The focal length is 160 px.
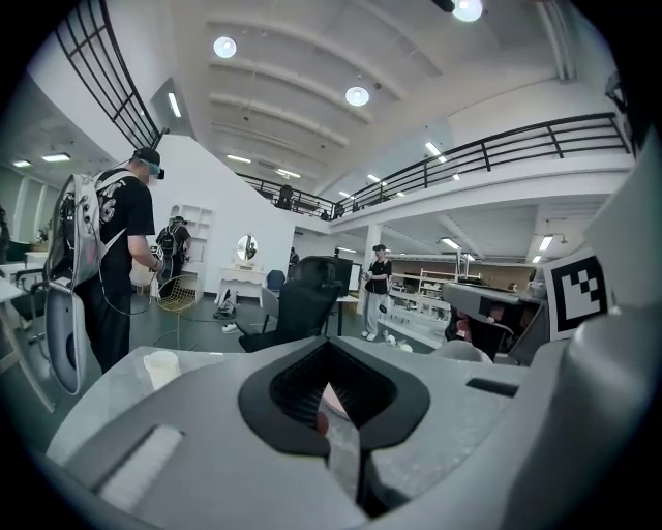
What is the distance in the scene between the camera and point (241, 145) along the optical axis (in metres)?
5.102

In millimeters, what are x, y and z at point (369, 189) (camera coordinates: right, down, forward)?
(1317, -2224, 4556)

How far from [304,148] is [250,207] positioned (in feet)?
13.434

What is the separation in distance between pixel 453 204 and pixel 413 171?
5.276 feet

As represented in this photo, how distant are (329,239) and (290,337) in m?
5.595

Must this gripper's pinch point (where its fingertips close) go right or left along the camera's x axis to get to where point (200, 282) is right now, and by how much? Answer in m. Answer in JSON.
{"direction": "left", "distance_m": 2.582}

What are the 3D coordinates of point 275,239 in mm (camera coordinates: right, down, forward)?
(-1269, -516, 3675)

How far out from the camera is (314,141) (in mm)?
5147

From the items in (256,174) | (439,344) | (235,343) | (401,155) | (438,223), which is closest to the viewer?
(235,343)

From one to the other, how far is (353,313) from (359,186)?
5.456 m

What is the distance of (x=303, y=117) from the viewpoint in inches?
164.73

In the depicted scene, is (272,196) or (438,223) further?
(272,196)

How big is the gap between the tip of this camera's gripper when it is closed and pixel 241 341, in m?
1.173

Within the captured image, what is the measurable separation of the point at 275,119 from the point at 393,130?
12.889ft

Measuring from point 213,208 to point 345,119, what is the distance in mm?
4942

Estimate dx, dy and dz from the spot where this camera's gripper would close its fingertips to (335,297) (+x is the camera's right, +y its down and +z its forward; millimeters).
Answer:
(49, 212, 991)

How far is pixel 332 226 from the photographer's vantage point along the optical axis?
5.697m

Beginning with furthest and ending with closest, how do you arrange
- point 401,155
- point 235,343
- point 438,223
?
point 401,155 > point 438,223 > point 235,343

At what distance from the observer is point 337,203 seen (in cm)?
592.7

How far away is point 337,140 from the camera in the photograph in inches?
195.47

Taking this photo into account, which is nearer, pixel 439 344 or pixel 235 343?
pixel 235 343

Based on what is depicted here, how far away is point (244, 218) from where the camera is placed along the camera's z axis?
10.612 feet

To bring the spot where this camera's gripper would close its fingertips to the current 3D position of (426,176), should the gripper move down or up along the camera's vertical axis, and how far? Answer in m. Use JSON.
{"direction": "up", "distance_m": 1.822}

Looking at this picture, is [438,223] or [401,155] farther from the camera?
[401,155]

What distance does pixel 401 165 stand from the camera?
16.318ft

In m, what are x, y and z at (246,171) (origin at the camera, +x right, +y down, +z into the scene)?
(-3.624, -4.009, 5.966)

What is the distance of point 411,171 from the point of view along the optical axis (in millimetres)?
3203
